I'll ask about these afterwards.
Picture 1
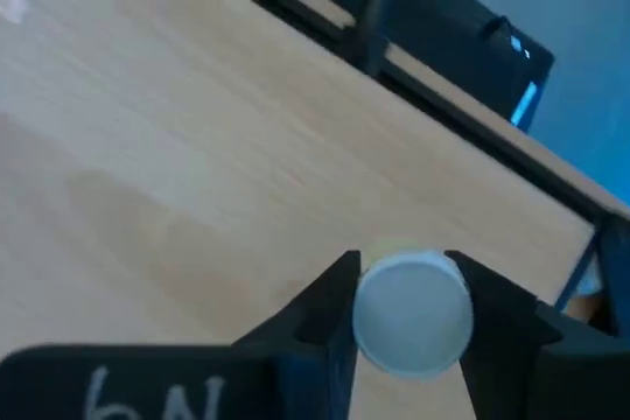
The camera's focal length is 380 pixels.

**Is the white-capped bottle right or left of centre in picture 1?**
Right.

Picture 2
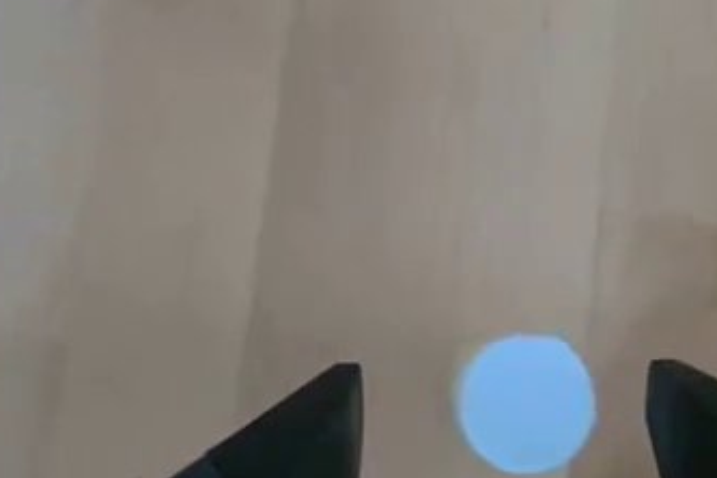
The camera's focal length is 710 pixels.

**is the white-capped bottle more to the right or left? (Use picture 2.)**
Right.

